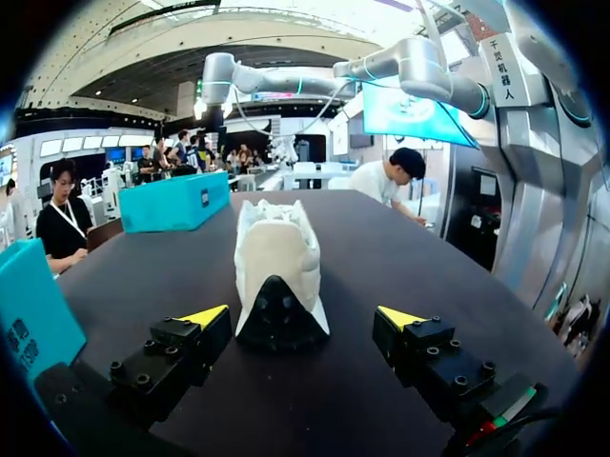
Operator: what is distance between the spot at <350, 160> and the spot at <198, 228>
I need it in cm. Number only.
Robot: 691.9
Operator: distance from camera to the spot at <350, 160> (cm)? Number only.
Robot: 664.3
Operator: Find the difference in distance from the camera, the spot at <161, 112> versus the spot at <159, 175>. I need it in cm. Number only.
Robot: 210.3
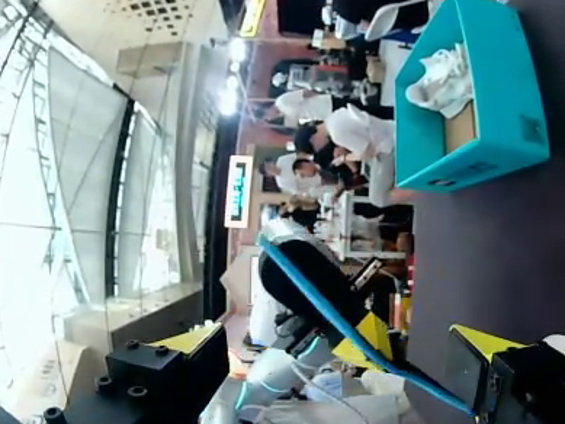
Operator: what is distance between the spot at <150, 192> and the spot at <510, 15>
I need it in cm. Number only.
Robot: 624.1
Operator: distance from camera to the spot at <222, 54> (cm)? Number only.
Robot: 578.3
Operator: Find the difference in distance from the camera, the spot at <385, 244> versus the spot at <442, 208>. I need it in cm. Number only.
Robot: 212.3
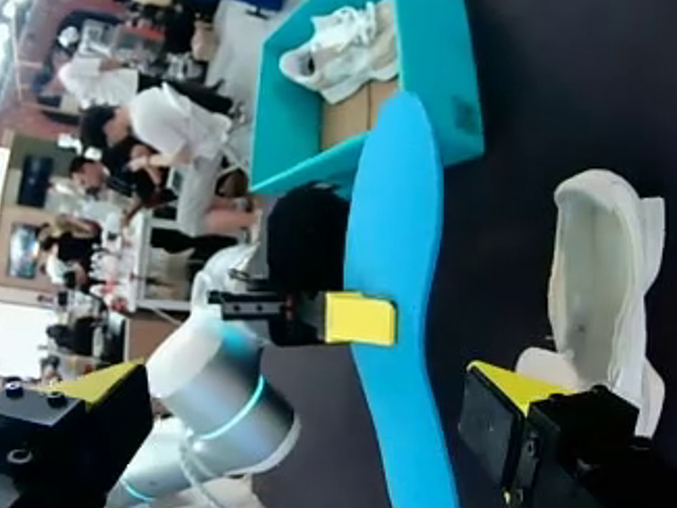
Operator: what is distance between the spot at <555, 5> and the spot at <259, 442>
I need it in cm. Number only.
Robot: 58.8
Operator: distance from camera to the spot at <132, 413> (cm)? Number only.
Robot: 9.5
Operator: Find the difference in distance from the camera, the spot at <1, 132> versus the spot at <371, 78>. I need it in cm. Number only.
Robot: 388.1
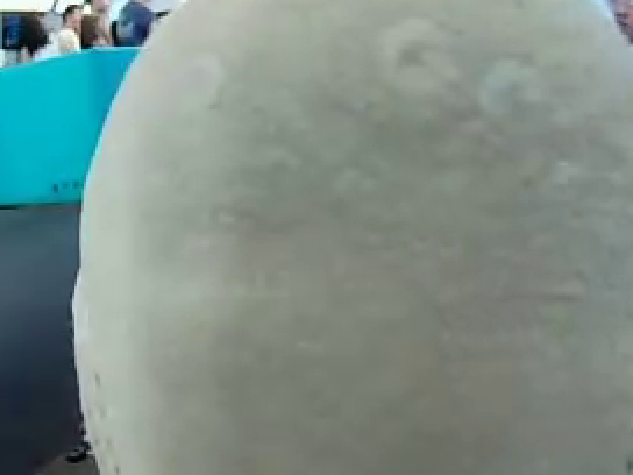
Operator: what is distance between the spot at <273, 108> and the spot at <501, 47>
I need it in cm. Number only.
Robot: 2.2
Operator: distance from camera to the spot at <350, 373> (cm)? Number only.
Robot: 4.3
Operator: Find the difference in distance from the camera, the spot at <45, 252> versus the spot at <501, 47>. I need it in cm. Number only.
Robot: 27.6
